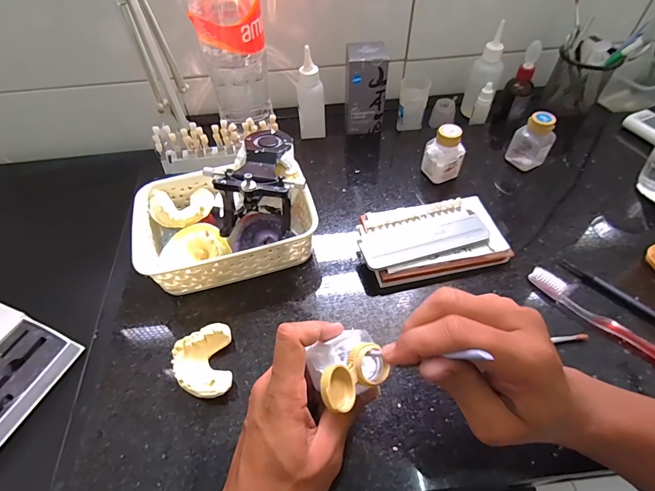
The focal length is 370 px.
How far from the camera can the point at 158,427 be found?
334 mm

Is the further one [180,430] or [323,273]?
[323,273]

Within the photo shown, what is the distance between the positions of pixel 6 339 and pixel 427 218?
53.2 cm

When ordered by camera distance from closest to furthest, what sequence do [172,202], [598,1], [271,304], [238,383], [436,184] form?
[238,383], [271,304], [172,202], [436,184], [598,1]

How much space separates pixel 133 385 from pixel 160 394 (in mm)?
30

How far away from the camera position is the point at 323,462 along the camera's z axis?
0.849 ft

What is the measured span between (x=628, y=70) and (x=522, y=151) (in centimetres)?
40.7

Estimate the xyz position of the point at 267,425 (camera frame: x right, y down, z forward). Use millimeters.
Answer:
(-42, 128, 260)

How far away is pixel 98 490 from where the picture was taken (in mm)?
304

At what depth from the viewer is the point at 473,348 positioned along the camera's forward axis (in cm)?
20.2

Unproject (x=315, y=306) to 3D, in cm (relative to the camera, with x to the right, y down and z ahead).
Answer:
(-1.3, 6.7, 40.3)

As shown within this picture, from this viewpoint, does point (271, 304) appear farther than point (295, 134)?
No

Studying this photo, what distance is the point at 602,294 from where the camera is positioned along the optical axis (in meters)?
0.40

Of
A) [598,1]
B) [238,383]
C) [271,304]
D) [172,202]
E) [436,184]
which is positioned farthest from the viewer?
[598,1]

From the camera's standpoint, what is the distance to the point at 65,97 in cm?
74.4

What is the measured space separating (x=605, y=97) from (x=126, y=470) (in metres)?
0.86

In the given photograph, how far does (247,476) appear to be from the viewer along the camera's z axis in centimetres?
25.6

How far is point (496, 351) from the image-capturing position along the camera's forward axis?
20.1cm

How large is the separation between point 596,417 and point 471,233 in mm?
221

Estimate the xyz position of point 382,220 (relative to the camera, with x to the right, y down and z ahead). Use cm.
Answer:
(6.6, -3.0, 43.8)

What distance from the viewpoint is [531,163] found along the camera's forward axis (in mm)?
511

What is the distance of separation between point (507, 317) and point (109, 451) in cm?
34.7

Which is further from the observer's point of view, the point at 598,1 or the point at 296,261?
the point at 598,1
